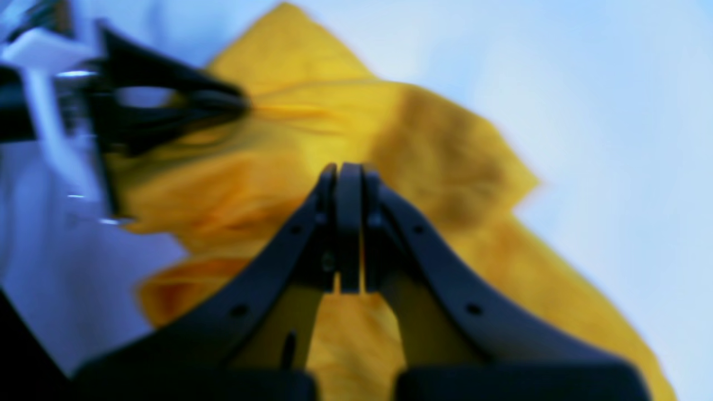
Tell me by how much the point at [102, 308] is farther from the camera than the point at [208, 90]. Answer in inches. A rough figure will do. 2 inches
Let me know the depth of the point at [76, 254]. Answer in inches. A rough figure will do. 10 inches
The point at [418, 283] to the point at [76, 254], how far? Answer in inches. A rough figure will do. 13 inches
Tell me which of the point at [297, 244] and the point at [4, 192] sits nearer to the lens. the point at [297, 244]
Distance of the point at [208, 90] relative to the point at [181, 377]? Answer in inches. A rough figure will do. 8 inches
Looking at this photo, what's the depth of the point at [418, 283]? Answer in inches. A rough figure will do. 3 inches
Measure the point at [102, 308] to the point at [297, 244], straight line. Answer in inches. A rough figure will do. 11 inches
